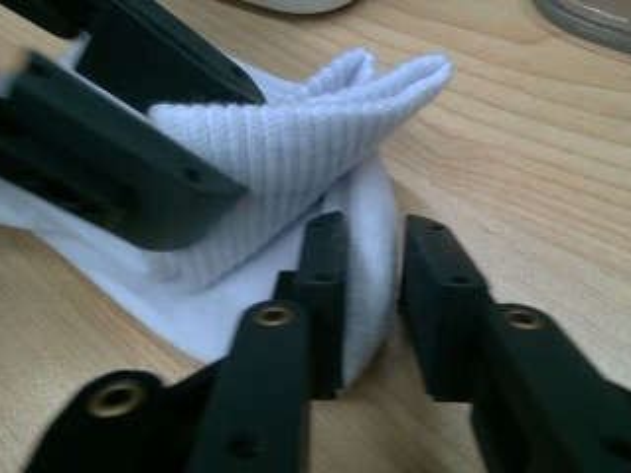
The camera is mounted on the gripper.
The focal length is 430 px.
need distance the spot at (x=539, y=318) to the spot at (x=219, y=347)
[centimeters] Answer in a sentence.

The 3D distance between the spot at (x=539, y=318) and the spot at (x=219, y=347) comes to 6.3 cm.

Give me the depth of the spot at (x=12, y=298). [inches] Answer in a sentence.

Seen from the camera, the spot at (x=12, y=298) lies at a depth of 4.9 in.

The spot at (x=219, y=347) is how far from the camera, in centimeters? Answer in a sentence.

The distance between the lens and the spot at (x=219, y=347) is 9.3 cm.

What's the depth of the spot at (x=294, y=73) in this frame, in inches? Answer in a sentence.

Relative to the camera, the spot at (x=294, y=73) sits at a depth of 6.2 in.

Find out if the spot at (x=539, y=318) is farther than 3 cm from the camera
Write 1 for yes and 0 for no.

1

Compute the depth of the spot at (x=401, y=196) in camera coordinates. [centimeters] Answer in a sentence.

From where the picture was taken, the spot at (x=401, y=196) is about 12.4 cm away.

